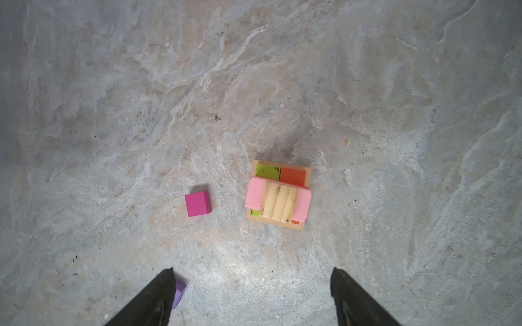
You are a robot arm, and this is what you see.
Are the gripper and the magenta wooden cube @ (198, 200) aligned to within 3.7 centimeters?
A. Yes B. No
B.

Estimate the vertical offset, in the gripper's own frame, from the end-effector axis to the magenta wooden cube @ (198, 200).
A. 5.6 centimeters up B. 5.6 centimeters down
B.

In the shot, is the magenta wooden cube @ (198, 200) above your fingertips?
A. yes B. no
A.

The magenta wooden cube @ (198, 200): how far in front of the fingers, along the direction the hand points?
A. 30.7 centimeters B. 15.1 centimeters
B.

